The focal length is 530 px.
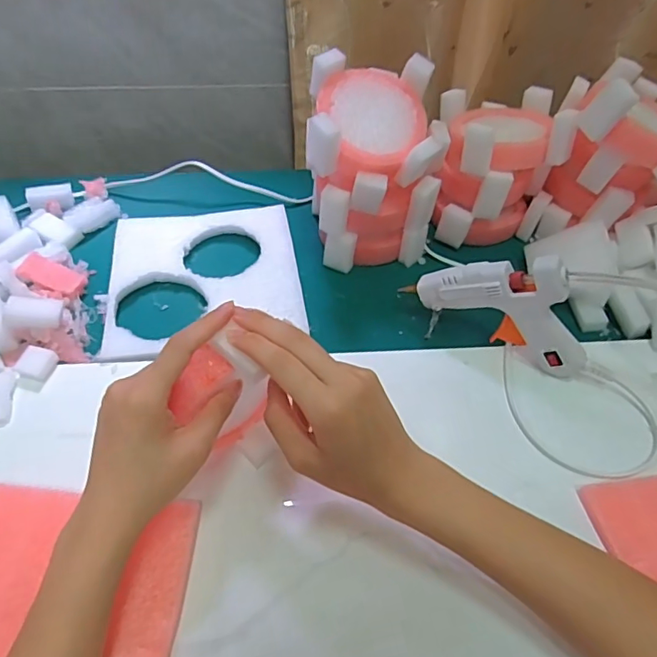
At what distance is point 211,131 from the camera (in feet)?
2.39

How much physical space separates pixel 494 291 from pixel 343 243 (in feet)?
0.52

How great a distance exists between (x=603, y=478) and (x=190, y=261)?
0.41 meters

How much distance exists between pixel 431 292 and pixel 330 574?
23.3 cm

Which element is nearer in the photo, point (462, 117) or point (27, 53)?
point (462, 117)

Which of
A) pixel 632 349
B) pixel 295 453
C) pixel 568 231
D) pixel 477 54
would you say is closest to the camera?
pixel 295 453

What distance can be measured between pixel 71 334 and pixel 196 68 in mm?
400

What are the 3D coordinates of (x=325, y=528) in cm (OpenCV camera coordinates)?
(-0.2, 13.5, 36.1)

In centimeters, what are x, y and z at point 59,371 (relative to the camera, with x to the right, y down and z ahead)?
(-22.1, 3.5, 43.3)

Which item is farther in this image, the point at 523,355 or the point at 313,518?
the point at 523,355

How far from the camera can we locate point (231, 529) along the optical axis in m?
0.36

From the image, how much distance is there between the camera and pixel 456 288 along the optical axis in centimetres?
43.2

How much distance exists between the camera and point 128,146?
719 mm

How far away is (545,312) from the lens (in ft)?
1.36

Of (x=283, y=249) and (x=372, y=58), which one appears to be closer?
(x=283, y=249)

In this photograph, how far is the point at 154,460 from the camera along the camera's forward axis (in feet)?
0.93

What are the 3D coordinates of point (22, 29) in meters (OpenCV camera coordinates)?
(-0.357, -0.348, 0.609)

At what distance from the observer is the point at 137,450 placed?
27.7cm

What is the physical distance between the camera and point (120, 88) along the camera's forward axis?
2.206 feet

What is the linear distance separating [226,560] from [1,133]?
65.4 cm

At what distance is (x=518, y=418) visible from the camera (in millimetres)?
426

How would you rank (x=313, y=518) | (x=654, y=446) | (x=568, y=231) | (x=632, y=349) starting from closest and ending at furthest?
(x=313, y=518)
(x=654, y=446)
(x=632, y=349)
(x=568, y=231)

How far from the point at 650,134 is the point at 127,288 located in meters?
0.48
